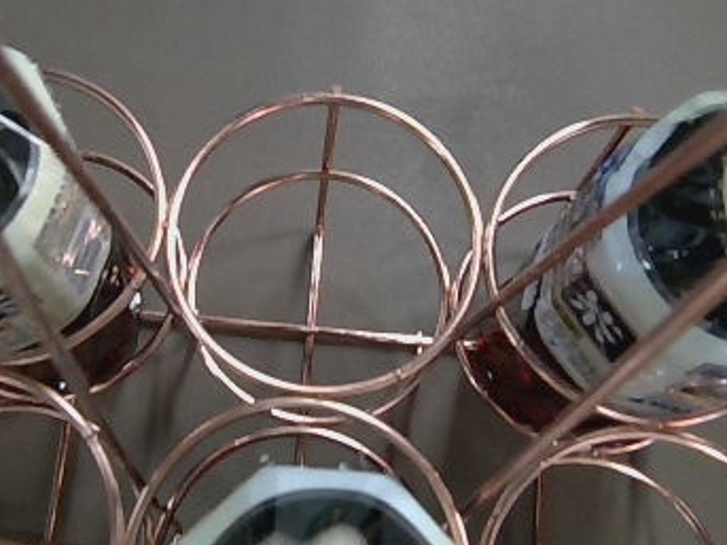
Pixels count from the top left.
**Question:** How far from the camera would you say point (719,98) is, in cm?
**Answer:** 21.4

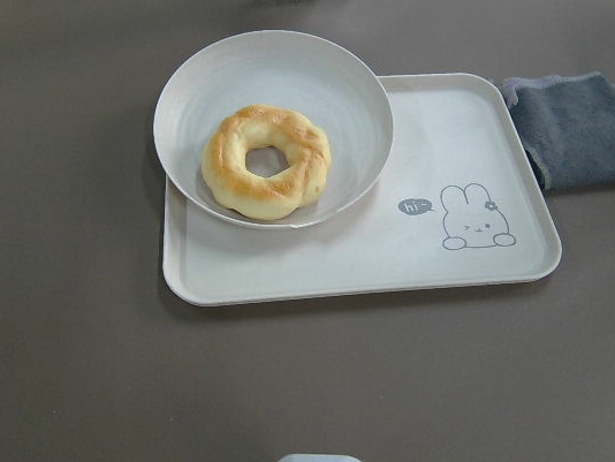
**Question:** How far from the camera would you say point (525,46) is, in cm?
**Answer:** 56.1

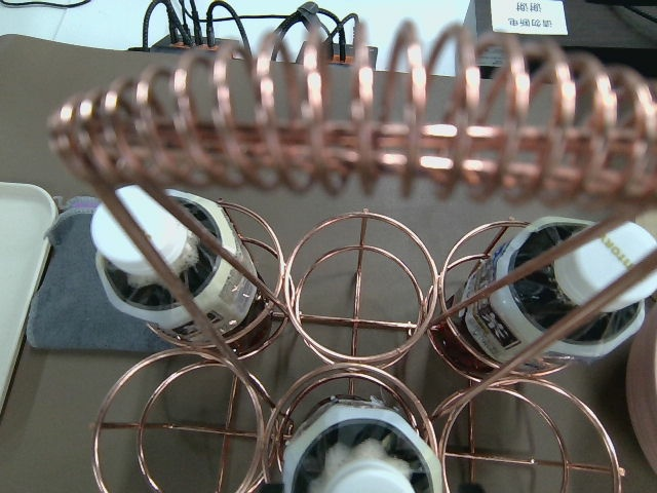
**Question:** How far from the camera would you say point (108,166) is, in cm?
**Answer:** 6.6

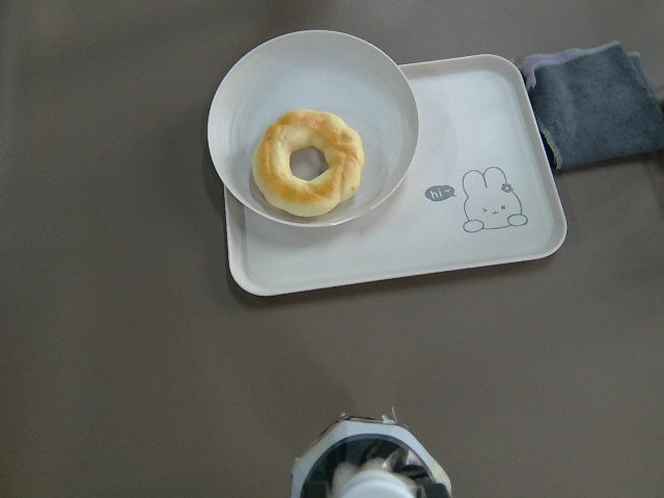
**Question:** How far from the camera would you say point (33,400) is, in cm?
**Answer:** 41.2

